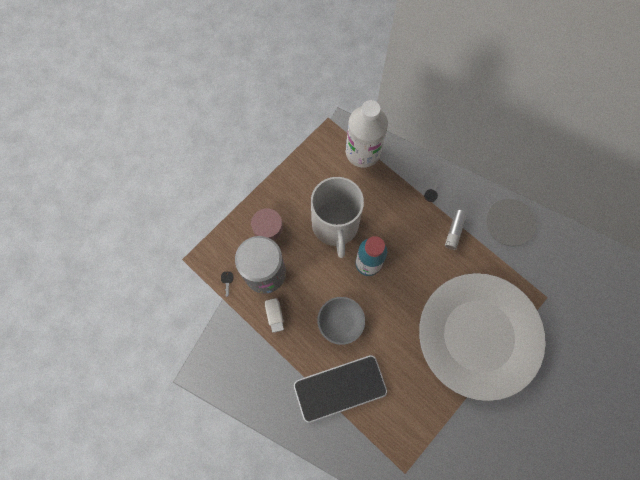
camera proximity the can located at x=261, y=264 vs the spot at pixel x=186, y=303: the can located at x=261, y=264
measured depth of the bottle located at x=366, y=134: 86.8 cm
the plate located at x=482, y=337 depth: 88.6 cm
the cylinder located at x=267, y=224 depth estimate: 91.9 cm
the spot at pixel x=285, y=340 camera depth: 88.9 cm
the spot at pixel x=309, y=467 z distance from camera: 143.0 cm
